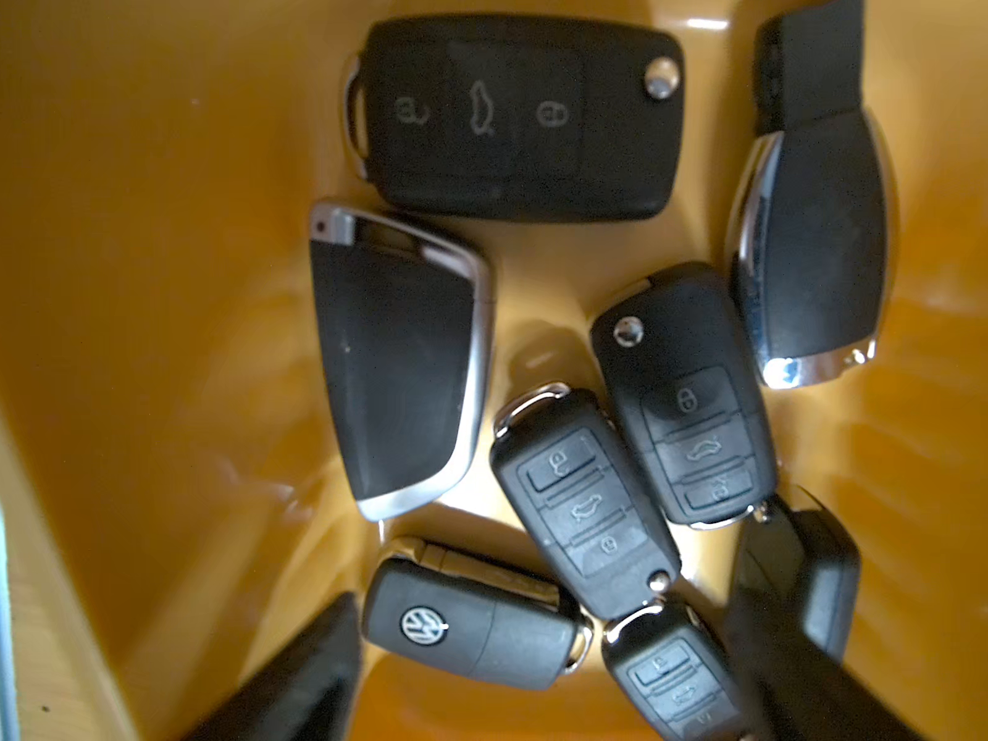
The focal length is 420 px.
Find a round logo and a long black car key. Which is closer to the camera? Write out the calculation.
Round logo: pixel (424, 626), depth ≈ 12.2 cm
Long black car key: pixel (523, 114), depth ≈ 8.3 cm
Depths: 8.3 < 12.2
Answer: long black car key
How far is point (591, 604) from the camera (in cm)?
11.9
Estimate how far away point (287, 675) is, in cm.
7.0
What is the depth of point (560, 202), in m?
0.088
